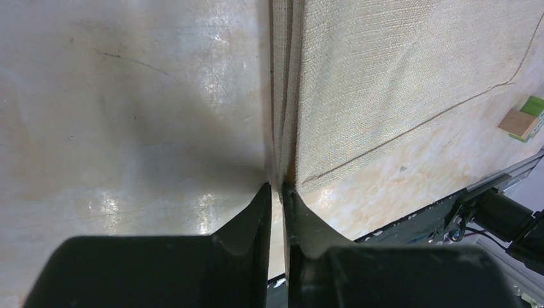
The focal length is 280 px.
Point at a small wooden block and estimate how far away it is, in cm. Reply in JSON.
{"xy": [518, 123], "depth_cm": 31.4}
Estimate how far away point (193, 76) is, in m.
0.097
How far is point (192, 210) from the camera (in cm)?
13.1
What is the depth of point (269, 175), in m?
0.148
